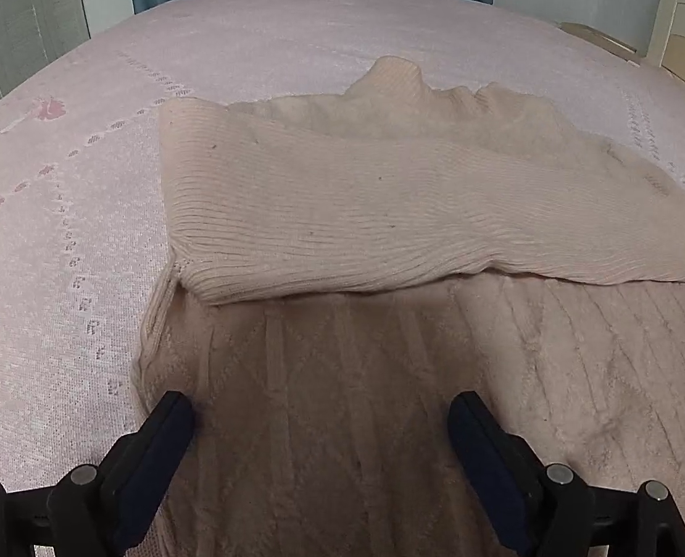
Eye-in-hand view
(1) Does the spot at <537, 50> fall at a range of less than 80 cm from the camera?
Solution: yes
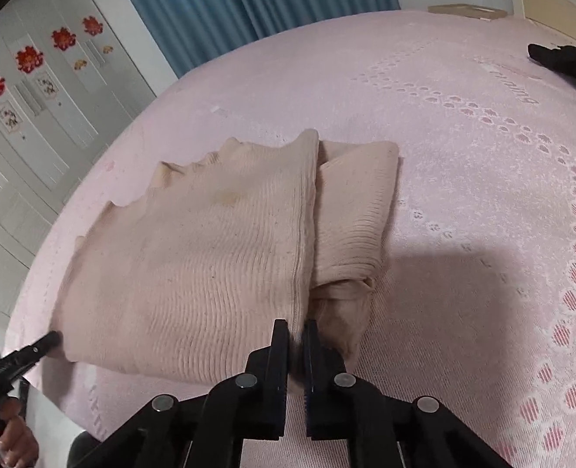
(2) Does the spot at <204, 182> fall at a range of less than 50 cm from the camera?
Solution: yes
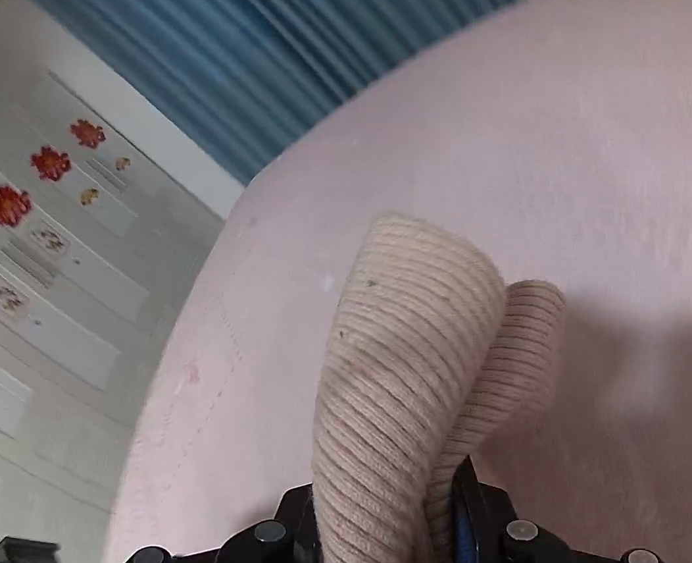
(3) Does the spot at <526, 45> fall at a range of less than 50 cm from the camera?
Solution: no
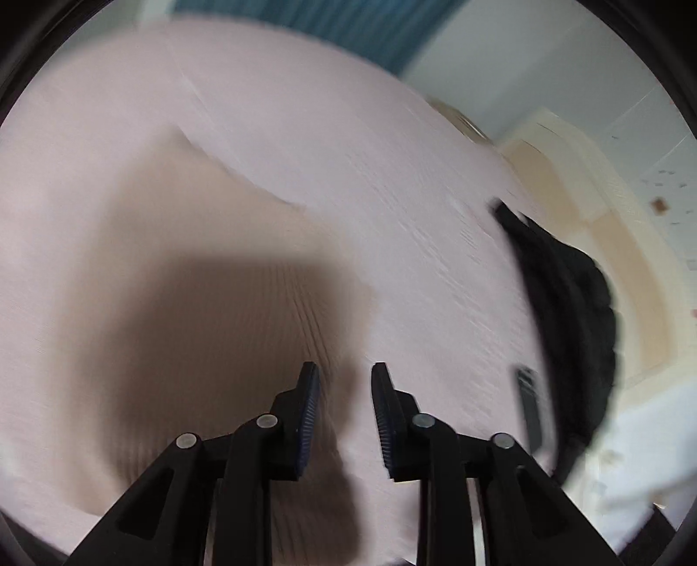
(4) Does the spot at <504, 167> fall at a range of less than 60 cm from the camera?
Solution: no
